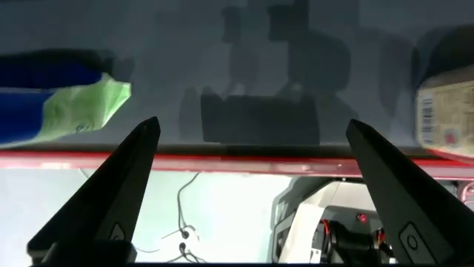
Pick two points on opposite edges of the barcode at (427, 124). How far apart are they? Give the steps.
Real size ≈ 2.8 cm
Edge pixels: (427, 98), (427, 142)
Size in pixels = 142 - 98 = 44 px
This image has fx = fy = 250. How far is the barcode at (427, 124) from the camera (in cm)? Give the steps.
Distance from the camera = focal length · real size / size in pixels = 250 · 2.8 / 44 = 15.9 cm
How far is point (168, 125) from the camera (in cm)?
19.8
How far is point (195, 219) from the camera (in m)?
1.119
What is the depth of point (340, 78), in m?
0.179
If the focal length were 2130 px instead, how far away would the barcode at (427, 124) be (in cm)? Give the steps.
Distance from the camera = focal length · real size / size in pixels = 2130 · 2.8 / 44 = 135.5 cm
